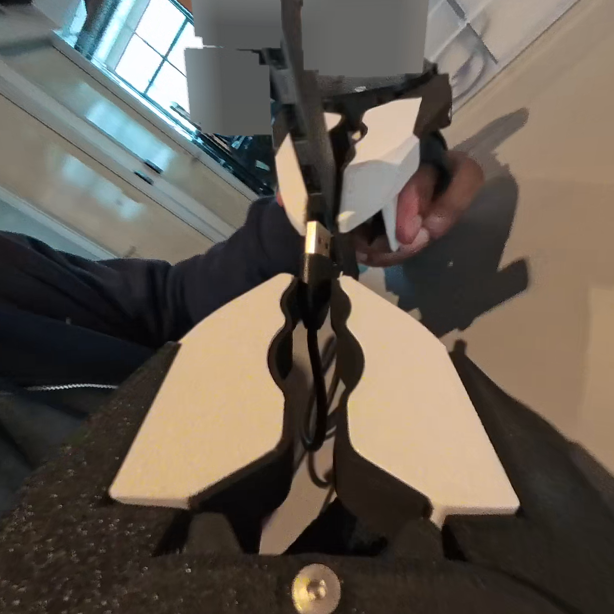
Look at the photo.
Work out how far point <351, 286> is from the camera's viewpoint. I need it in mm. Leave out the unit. 120
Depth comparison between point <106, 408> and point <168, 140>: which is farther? point <168, 140>
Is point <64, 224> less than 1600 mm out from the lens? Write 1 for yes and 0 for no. 0
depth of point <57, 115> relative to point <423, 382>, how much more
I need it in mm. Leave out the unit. 2760
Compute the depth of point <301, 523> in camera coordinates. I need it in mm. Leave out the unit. 235
